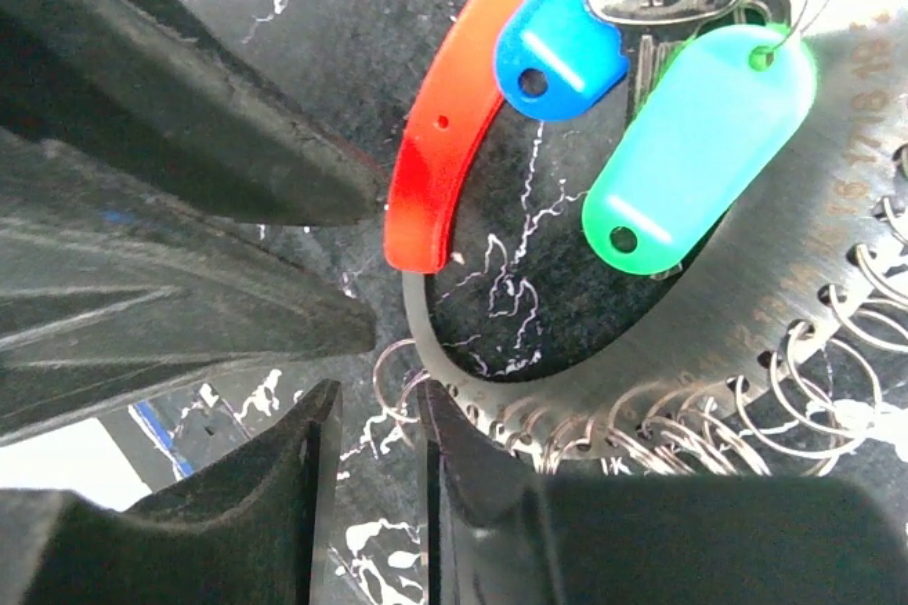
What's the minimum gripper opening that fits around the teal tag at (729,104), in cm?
2.3 centimetres
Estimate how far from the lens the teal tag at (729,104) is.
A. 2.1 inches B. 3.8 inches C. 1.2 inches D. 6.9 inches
B
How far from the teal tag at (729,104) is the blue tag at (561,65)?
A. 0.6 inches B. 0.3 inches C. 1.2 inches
C
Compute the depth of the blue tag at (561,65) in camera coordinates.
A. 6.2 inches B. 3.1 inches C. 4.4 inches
C
